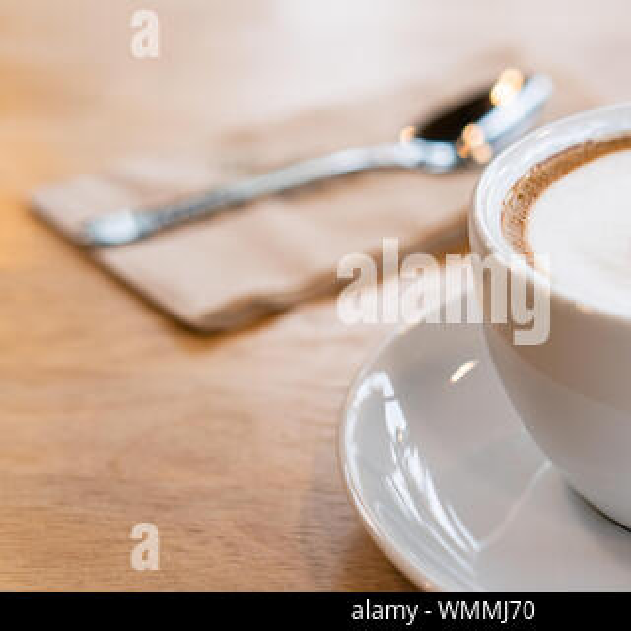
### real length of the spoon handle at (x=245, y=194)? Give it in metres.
0.096

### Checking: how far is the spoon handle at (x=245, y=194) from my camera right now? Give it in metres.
0.485

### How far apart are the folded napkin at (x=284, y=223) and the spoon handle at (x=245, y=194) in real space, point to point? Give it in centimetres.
1.8

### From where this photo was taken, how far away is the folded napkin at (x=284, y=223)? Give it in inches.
18.7

